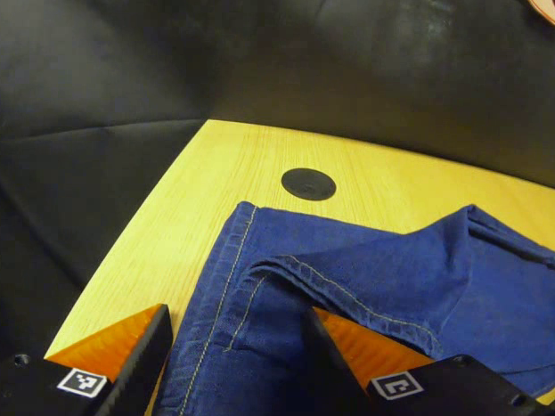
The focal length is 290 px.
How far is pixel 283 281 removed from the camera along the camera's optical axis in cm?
17.0

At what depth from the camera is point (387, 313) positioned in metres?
0.15

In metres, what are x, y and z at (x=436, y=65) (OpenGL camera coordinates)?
(0.211, 0.201, -0.282)

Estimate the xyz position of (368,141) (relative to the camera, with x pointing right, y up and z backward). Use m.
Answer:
(0.133, 0.107, -0.387)

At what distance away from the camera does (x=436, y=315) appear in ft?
0.51

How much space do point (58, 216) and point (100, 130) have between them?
7.09 inches

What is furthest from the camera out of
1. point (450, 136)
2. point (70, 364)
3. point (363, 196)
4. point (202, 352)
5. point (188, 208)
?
point (450, 136)

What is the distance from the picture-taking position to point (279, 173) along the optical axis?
0.30 metres

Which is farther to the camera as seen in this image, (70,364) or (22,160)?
(22,160)

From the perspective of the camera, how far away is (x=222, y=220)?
234 millimetres

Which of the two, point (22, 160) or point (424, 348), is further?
point (22, 160)

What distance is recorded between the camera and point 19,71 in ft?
0.69

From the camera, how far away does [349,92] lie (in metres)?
0.33

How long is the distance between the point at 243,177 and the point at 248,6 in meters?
0.23

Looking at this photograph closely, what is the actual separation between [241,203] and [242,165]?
0.09 meters

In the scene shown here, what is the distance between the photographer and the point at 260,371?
12.3 centimetres

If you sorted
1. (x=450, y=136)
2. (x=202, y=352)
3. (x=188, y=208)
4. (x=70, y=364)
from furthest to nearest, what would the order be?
(x=450, y=136), (x=188, y=208), (x=202, y=352), (x=70, y=364)

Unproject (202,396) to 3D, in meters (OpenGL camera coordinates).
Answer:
(-0.032, -0.103, -0.105)

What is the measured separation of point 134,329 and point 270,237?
0.12m

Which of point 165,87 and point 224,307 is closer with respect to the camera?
point 224,307

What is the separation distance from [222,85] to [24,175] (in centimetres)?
32.7

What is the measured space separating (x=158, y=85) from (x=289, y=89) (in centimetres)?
17.1

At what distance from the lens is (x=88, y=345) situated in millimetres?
88
